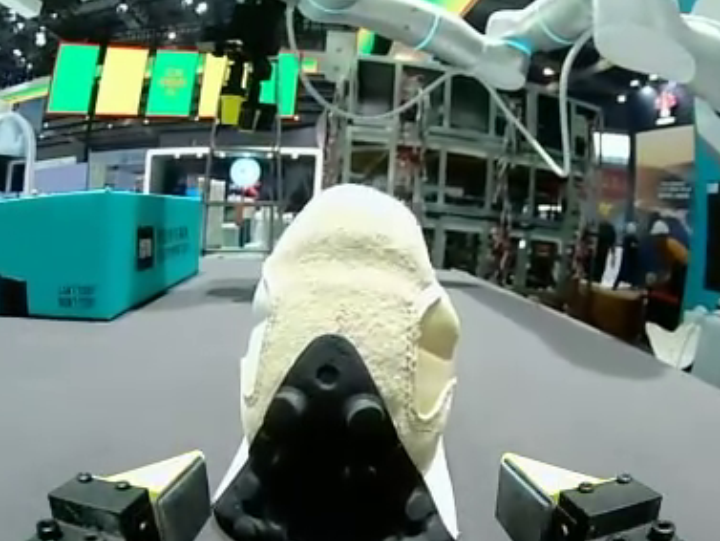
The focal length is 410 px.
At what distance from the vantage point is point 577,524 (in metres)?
0.06

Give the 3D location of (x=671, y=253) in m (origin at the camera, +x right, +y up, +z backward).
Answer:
(3.119, 0.274, -3.196)

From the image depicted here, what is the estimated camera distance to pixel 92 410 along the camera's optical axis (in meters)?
0.20

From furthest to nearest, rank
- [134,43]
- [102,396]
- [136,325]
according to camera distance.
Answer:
[134,43] → [136,325] → [102,396]

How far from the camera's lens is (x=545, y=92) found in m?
2.28

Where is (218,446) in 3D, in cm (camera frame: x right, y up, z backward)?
(-7.2, -8.7, -18.1)

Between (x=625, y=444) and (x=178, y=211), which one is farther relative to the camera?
(x=178, y=211)

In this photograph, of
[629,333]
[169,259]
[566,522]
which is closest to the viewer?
[566,522]

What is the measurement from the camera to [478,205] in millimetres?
2519

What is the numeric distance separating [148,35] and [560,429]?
6.77 m

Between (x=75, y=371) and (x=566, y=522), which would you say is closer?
(x=566, y=522)

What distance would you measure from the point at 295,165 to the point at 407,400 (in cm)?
576.9

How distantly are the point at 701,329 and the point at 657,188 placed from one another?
3.80m

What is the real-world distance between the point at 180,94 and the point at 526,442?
19.753 feet

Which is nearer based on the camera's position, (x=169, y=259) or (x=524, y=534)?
(x=524, y=534)

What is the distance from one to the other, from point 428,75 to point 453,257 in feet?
3.94

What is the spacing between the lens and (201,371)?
27.4 cm

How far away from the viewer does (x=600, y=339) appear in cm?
44.7

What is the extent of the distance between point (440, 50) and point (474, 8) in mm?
5324

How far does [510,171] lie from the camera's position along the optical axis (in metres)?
2.47

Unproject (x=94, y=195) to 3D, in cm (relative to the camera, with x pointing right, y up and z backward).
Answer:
(-27.9, 8.6, -35.6)

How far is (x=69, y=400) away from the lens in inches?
7.89

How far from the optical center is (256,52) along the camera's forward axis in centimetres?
46.2
